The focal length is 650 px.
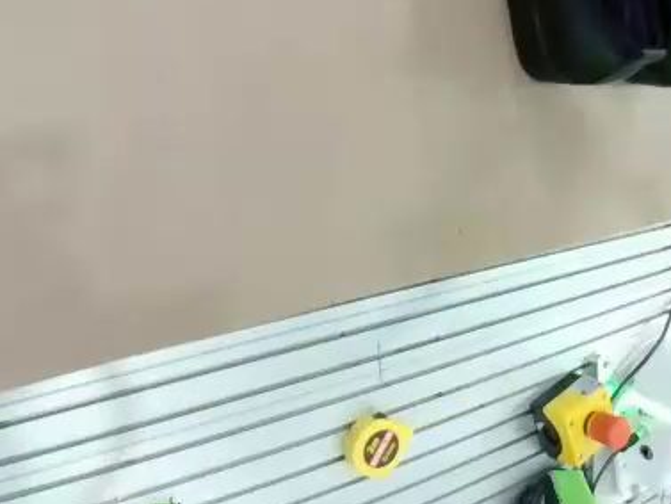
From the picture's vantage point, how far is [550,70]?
0.425 metres

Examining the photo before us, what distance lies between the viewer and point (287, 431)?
1.869 feet

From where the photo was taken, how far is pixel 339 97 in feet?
1.303

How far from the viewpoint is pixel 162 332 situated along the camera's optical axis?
0.377m

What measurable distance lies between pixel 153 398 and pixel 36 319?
0.193 meters

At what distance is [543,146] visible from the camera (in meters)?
0.463

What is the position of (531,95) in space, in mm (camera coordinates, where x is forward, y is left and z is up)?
(452, -142, 117)

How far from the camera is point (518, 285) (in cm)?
64.2

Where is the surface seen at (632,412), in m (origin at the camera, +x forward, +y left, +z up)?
(0.714, -0.363, -0.189)

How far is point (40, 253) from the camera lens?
341 mm

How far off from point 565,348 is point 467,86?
1.217ft

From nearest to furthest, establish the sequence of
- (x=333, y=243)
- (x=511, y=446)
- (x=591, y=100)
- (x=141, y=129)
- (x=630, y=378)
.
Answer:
1. (x=141, y=129)
2. (x=333, y=243)
3. (x=591, y=100)
4. (x=511, y=446)
5. (x=630, y=378)

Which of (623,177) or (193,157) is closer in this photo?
(193,157)

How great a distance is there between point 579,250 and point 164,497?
1.610ft

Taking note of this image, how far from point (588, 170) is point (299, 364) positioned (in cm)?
29.5

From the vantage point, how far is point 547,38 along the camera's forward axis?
41.4cm

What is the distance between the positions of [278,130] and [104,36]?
0.388 ft

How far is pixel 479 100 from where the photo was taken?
436mm

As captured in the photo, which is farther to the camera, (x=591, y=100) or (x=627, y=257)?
(x=627, y=257)

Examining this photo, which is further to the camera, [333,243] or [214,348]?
[214,348]

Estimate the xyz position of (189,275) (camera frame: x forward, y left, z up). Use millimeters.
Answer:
(378, 87, -13)

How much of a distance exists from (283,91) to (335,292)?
0.431 feet

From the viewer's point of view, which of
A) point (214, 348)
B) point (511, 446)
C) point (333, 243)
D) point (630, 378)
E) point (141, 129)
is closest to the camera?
point (141, 129)
